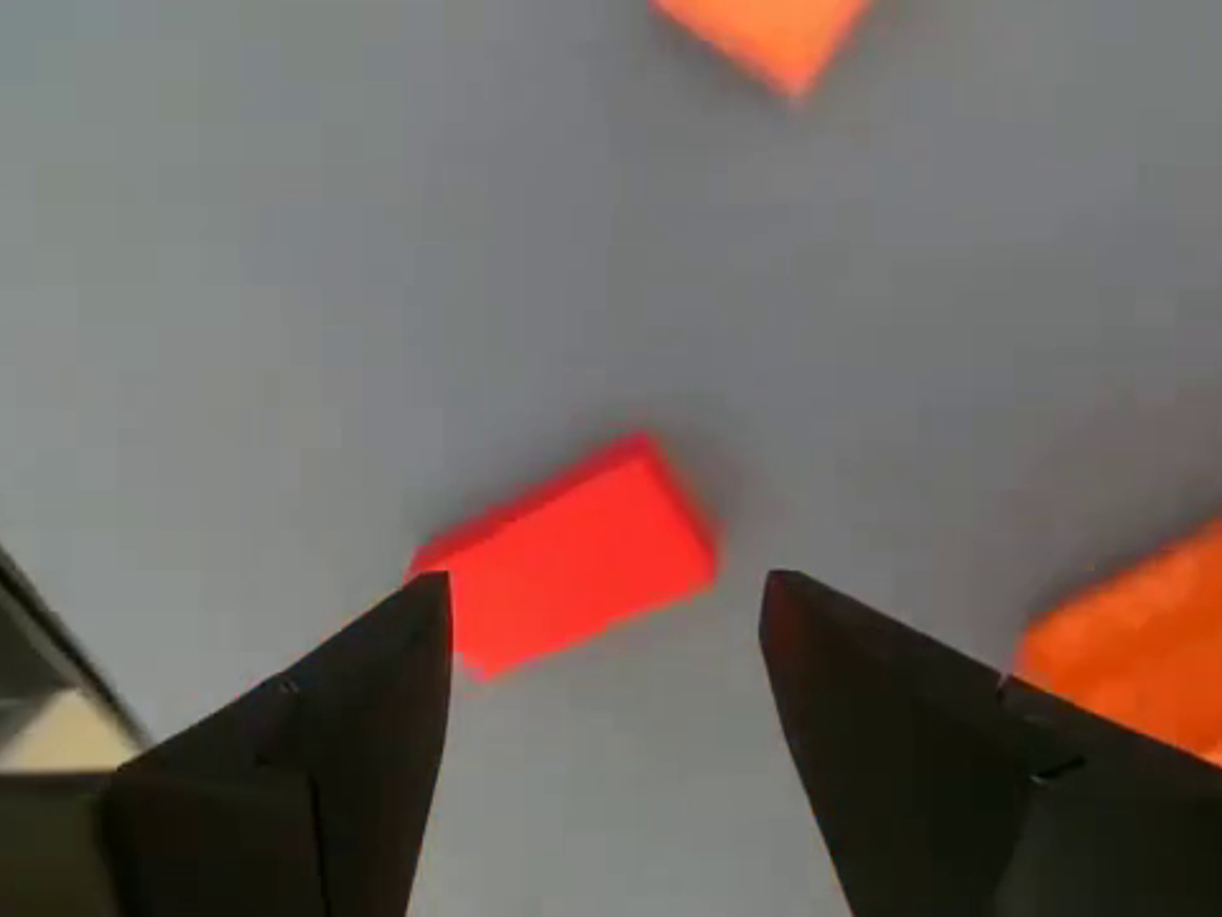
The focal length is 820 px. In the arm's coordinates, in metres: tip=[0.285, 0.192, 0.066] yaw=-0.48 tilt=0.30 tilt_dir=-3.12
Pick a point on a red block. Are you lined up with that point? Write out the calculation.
Red block: at (589, 551)
Spot straight below the gripper: (665, 410)
Error right in the picture ≈ -0.012 m
Error up in the picture ≈ -0.027 m
Picture right, in the arm's axes = (cos(yaw), sin(yaw)) = (cos(-0.48), sin(-0.48)) = (0.887, -0.462)
Picture up, in the arm's axes = (-sin(yaw), cos(yaw)) = (0.462, 0.887)
Move = error right · picture right + error up · picture up = -0.012 · (0.887, -0.462) + (-0.027) · (0.462, 0.887) = (-0.023, -0.018) m
New position = tip + move = (0.285, 0.192) + (-0.023, -0.018) = (0.262, 0.174) m
Length of the move = √((-0.023)² + (-0.018)²) = 0.029 m
Lined up (within 0.02 m)? 0.029 ≥ 0.02, so no
